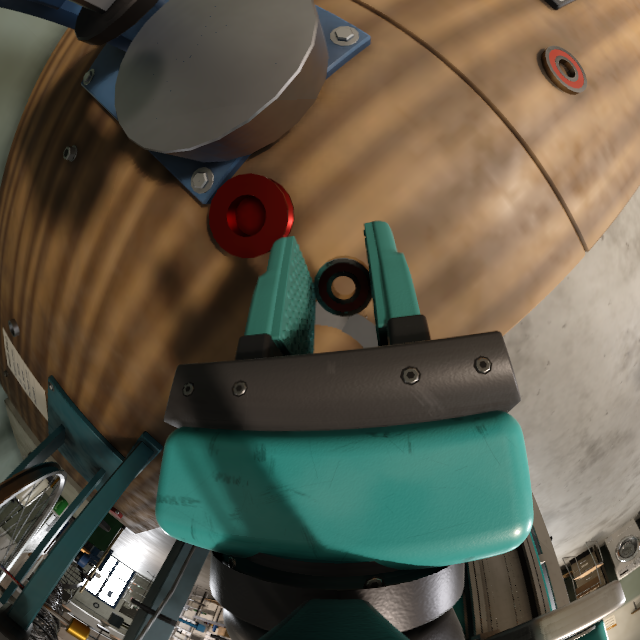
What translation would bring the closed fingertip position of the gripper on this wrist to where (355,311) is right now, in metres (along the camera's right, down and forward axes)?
(0.010, 0.023, 0.012)

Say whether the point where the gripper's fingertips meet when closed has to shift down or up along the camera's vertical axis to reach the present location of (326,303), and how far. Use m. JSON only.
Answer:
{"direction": "down", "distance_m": 0.019}

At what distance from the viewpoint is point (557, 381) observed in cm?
108.3

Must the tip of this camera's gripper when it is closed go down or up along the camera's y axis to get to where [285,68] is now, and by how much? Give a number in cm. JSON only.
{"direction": "up", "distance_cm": 10.4}

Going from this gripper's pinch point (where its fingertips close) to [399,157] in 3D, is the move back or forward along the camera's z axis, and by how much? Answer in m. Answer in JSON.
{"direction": "forward", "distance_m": 0.037}

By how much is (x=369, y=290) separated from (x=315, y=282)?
0.088ft

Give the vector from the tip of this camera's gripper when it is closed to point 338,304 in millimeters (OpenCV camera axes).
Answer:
(1, 20, 13)

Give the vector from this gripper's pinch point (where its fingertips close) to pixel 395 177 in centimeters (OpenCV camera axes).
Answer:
(4.4, -7.0, 4.3)

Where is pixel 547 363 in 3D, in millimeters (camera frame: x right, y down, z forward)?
(1126, 215, 1063)

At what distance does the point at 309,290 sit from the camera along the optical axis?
12.9 centimetres

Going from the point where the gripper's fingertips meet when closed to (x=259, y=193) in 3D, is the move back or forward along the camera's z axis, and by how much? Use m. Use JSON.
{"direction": "forward", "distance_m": 0.044}

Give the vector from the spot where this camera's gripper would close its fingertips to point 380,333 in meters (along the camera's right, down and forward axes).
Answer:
(0.010, 0.032, -0.046)

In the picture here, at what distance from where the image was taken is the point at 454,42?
12.0cm

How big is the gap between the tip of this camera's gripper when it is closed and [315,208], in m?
0.08

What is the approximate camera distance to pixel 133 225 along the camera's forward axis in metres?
0.21

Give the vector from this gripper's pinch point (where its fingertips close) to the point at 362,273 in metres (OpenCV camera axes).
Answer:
(0.012, 0.005, 0.005)

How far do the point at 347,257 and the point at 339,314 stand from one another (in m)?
0.03

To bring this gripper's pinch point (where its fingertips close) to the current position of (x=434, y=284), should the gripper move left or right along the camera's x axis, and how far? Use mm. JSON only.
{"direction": "right", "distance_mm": 76}

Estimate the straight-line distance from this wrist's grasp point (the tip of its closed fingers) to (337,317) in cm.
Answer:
8.7

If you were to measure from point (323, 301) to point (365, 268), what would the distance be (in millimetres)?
30
